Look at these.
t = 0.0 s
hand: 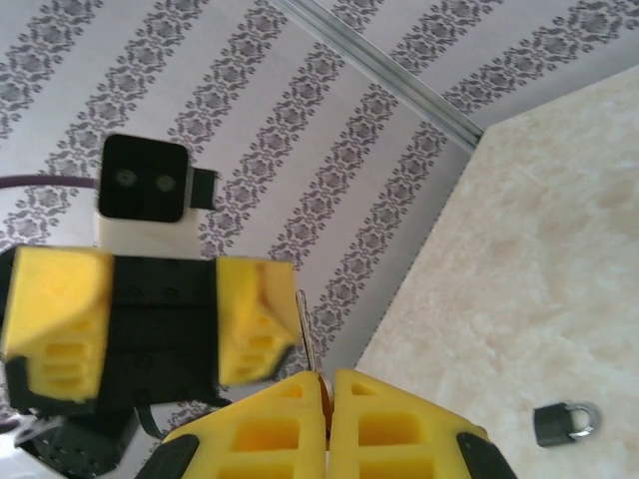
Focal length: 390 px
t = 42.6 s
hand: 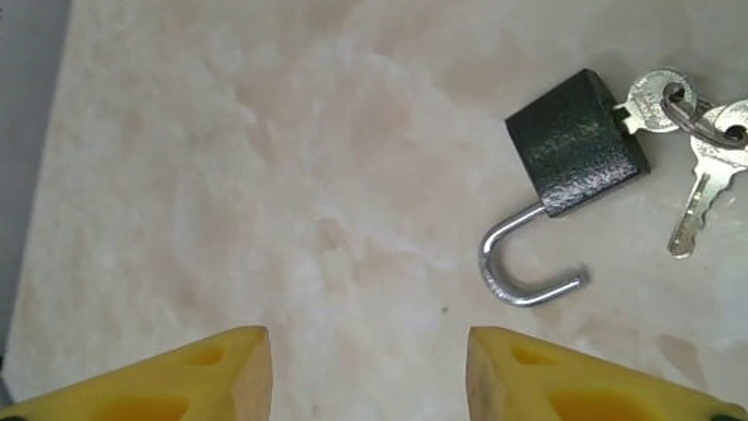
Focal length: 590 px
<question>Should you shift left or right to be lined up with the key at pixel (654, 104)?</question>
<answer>Right.</answer>
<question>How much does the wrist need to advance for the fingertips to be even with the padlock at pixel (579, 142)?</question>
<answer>0.071 meters.</answer>
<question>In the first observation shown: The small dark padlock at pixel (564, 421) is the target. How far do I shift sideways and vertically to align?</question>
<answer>Right: 0.202 meters; down: 0.199 meters.</answer>
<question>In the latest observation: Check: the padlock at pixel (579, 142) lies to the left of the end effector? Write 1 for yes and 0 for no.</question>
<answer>0</answer>
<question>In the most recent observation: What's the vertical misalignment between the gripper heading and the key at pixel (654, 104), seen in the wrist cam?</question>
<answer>Up: 0.012 meters.</answer>
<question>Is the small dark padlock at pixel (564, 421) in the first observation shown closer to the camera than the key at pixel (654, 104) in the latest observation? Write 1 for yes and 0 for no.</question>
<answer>0</answer>
